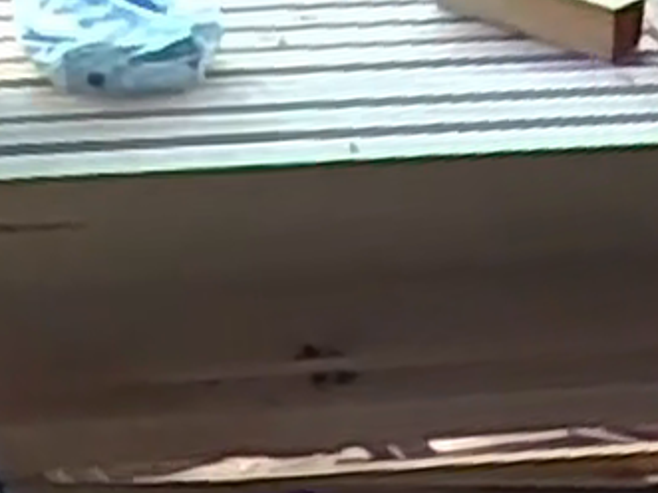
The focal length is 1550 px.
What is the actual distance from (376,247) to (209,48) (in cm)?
23.5

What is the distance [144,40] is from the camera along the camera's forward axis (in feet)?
3.94

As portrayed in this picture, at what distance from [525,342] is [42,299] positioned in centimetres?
35.1

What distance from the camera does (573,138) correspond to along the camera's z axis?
116.5cm

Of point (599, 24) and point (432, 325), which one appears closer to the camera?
point (432, 325)

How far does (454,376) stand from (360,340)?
0.07m

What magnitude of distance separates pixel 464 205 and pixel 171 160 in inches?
8.43

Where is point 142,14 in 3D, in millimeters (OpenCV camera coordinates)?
(-146, -181, 1205)

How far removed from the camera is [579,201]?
1147 millimetres

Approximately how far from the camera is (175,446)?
1070 mm

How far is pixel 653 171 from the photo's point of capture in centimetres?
116.2

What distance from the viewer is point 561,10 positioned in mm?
1348

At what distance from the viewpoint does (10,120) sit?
1159mm

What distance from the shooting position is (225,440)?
108.0cm

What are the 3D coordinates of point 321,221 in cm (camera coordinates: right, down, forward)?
(-0.6, -1.8, 111.4)

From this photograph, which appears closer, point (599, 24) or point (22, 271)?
point (22, 271)

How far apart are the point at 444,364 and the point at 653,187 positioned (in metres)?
0.21

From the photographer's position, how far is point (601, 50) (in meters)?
1.30

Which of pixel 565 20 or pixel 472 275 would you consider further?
pixel 565 20

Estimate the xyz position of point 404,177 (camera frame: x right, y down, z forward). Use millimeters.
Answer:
(54, -50, 1126)

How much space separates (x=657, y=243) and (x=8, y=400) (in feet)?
1.57
